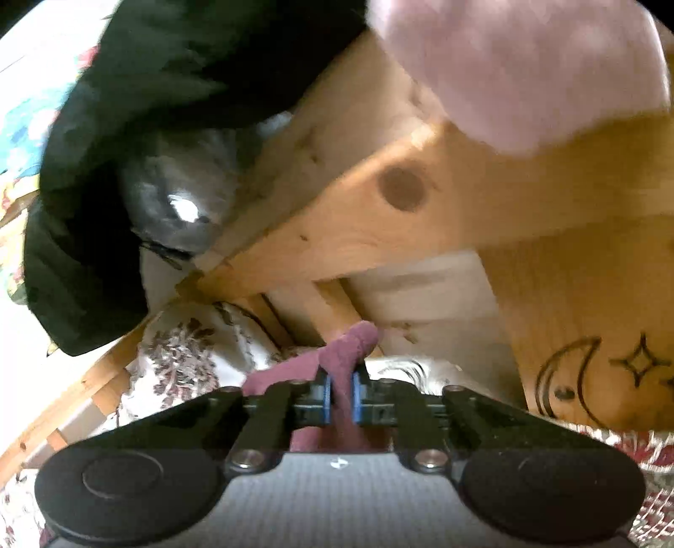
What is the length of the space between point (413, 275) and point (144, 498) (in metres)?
0.17

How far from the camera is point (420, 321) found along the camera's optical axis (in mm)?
195

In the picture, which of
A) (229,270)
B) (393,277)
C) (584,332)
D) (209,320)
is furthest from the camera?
(209,320)

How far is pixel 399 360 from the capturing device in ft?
0.75

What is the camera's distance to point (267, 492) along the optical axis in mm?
47

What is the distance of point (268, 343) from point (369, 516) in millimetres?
321

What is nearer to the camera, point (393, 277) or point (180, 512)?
point (180, 512)

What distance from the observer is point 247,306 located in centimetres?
37.9

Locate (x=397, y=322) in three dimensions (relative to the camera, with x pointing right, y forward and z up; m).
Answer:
(0.038, 0.212, -0.019)

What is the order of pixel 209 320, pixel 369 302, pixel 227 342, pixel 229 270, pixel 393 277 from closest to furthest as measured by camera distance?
pixel 393 277 < pixel 369 302 < pixel 229 270 < pixel 227 342 < pixel 209 320

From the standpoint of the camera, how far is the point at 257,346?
1.147ft

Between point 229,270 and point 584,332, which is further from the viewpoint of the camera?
point 229,270

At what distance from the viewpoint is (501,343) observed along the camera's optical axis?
0.16 meters

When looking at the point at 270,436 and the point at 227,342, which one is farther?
the point at 227,342

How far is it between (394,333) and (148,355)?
1.334 ft

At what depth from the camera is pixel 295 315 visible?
315 mm

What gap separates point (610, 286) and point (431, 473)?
0.09 metres

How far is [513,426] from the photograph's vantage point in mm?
63

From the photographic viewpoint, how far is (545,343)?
11.4 centimetres

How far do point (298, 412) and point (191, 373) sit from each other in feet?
1.18

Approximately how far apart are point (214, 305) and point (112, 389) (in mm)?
365

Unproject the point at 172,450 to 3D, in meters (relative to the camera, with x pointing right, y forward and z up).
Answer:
(-0.036, 0.054, -0.033)

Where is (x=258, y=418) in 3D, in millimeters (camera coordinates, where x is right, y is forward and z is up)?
(-20, 72, -31)
